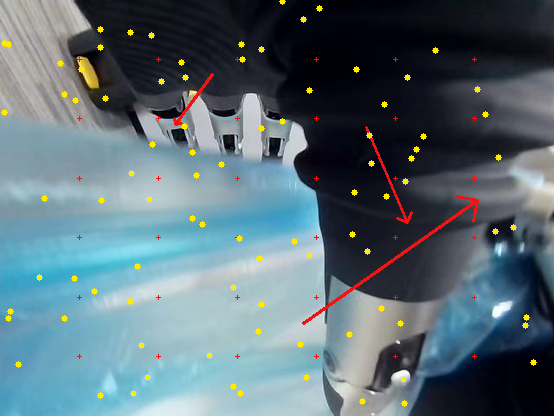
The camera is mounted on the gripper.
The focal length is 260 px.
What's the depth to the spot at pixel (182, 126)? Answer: About 13.4cm.
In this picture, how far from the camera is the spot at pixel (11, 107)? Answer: About 76.6cm.
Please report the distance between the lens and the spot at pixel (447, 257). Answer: About 7.2cm.
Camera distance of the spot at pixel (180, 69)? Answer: About 7.3cm.
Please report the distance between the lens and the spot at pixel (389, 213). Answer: About 6.5cm.
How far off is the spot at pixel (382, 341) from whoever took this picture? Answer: About 9.2cm.
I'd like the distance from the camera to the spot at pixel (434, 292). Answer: About 7.8cm.
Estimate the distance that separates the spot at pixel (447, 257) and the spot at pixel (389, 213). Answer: About 2.3cm.
